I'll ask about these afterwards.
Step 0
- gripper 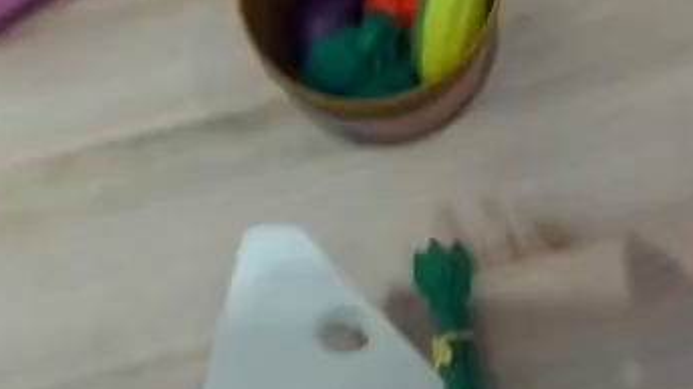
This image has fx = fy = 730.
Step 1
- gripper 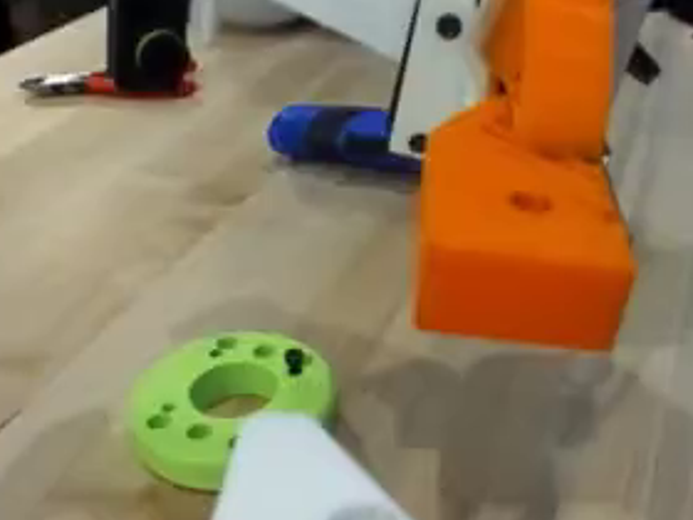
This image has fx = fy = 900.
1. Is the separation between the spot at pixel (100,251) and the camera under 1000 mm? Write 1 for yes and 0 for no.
1
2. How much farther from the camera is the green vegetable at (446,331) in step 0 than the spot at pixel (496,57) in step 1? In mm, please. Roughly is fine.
187
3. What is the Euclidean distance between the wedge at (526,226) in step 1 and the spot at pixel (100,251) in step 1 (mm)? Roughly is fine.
427
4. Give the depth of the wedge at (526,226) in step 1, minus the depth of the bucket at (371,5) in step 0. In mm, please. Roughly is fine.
-294
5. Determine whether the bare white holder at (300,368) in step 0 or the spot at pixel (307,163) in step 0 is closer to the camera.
bare white holder at (300,368) in step 0
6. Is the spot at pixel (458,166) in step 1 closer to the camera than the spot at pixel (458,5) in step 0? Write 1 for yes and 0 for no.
1
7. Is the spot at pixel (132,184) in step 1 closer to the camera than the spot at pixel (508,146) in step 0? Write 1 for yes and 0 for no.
0
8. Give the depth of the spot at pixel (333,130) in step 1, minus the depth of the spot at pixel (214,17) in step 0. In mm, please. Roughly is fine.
84
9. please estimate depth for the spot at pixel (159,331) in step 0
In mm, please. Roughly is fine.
464
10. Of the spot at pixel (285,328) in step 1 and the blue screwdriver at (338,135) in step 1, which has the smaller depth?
spot at pixel (285,328) in step 1
